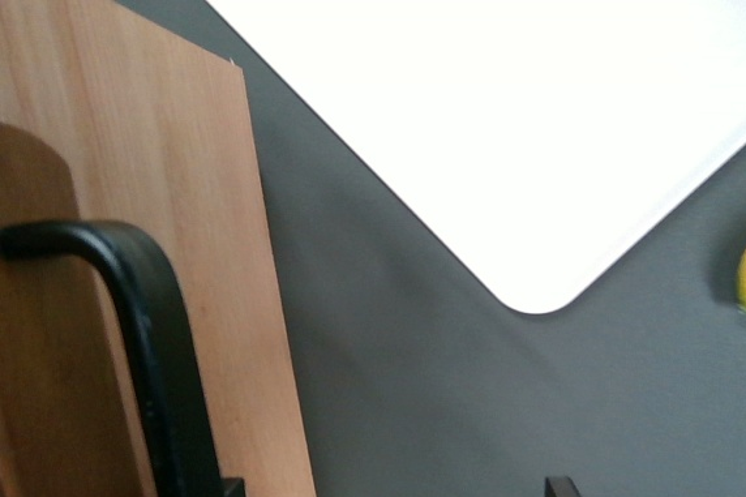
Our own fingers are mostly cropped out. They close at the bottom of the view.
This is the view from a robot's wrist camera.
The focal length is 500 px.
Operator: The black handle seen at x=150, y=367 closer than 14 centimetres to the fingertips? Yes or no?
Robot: Yes.
